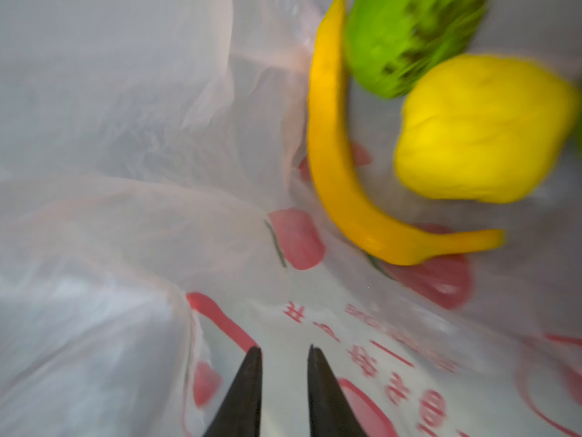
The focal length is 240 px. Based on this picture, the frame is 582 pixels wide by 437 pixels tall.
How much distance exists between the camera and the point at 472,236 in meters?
0.149

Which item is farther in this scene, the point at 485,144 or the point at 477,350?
the point at 477,350

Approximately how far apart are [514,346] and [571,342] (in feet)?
0.077

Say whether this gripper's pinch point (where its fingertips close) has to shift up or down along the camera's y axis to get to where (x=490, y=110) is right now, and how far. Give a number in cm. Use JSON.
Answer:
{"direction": "up", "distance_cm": 9.5}

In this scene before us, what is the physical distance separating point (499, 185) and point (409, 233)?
5.3 centimetres

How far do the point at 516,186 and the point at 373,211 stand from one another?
0.071m

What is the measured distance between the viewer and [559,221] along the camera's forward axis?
0.136 m

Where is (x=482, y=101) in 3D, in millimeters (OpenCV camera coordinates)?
(84, -48, 111)

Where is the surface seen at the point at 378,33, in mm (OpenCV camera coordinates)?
(49, -98, 139)

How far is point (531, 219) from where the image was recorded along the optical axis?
142 millimetres

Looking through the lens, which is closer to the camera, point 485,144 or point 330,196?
point 485,144

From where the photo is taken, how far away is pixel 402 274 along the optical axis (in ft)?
0.565

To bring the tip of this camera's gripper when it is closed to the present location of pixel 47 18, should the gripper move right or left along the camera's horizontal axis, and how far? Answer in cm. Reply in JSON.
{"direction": "left", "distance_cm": 30.1}

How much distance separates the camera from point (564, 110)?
10.4 centimetres

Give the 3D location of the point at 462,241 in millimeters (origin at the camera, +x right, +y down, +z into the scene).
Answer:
(104, 13, 151)

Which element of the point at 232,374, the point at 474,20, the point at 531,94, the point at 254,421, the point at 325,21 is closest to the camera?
the point at 254,421

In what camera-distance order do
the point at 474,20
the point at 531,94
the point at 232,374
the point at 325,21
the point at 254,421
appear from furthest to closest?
1. the point at 232,374
2. the point at 325,21
3. the point at 474,20
4. the point at 531,94
5. the point at 254,421

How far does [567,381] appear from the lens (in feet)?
0.431

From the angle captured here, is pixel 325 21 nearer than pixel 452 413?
No

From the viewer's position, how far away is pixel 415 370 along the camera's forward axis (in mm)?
165

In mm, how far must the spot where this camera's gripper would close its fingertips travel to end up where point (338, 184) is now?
116

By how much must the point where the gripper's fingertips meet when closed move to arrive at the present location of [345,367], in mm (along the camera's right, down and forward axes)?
(44, 56, 93)

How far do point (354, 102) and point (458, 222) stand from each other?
112 mm

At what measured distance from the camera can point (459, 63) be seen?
0.117 m

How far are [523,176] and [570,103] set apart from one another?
1.20 inches

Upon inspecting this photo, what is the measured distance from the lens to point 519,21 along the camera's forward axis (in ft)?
0.488

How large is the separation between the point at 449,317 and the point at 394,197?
3.13 inches
